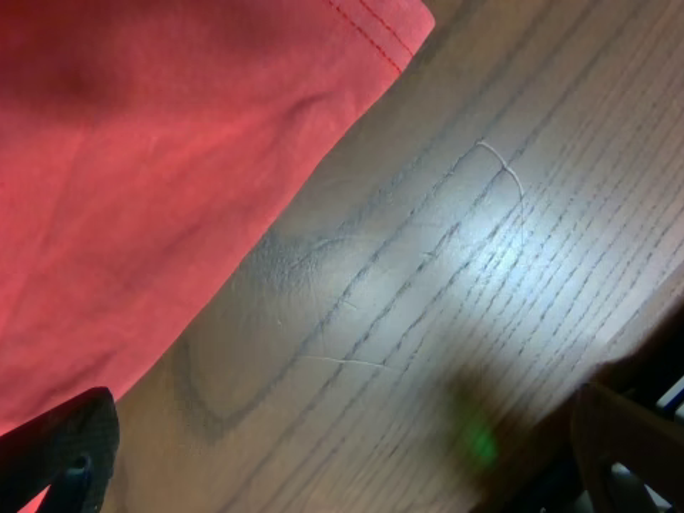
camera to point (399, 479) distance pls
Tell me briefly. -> In camera coordinates, point (399, 479) has a depth of 25.2 centimetres.
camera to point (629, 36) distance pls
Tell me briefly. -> In camera coordinates, point (629, 36) has a depth of 16.6 centimetres.
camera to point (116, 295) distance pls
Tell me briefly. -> In camera coordinates, point (116, 295) has a depth of 19.3 centimetres.
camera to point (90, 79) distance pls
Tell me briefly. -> In camera coordinates, point (90, 79) has a depth of 15.4 centimetres.
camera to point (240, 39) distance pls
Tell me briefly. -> In camera coordinates, point (240, 39) has a depth of 15.2 centimetres.
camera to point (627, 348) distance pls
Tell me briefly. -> In camera coordinates, point (627, 348) has a depth of 22.7 centimetres.
